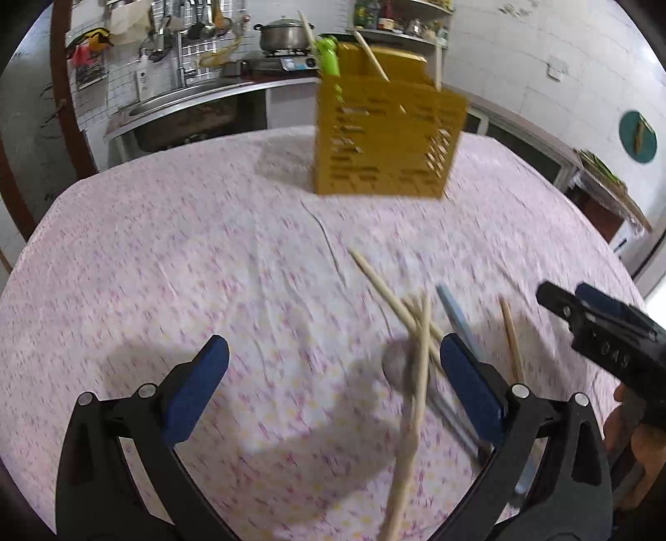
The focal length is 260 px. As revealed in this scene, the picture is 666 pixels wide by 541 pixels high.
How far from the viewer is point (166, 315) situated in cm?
16.4

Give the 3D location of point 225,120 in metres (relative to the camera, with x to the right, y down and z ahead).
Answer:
(-0.429, -0.595, 0.836)

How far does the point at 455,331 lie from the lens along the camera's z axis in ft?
0.572

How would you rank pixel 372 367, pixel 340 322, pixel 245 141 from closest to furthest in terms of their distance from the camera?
pixel 372 367 → pixel 340 322 → pixel 245 141

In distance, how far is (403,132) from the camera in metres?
0.223

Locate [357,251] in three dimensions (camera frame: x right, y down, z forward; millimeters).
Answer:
(21, -16, 219)

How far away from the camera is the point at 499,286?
0.205m

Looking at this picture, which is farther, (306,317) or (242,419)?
(306,317)

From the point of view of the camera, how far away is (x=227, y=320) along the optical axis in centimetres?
16.9

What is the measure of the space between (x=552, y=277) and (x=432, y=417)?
0.225 meters

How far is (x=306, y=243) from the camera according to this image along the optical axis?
22.2 centimetres

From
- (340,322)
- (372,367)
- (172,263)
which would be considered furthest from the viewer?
(172,263)

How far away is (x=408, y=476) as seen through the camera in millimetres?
109

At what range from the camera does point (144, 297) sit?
0.171 metres

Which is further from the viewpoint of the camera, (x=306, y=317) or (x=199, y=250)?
(x=199, y=250)

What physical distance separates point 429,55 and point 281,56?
1.340 m

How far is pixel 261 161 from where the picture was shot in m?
0.318

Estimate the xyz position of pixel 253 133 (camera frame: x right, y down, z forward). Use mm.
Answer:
(-139, -237, 387)

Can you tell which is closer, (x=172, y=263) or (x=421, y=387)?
(x=421, y=387)

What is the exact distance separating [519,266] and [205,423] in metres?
0.311

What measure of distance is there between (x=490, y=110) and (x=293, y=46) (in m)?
1.026

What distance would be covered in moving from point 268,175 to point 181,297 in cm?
18.6

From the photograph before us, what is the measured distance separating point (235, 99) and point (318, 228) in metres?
0.939
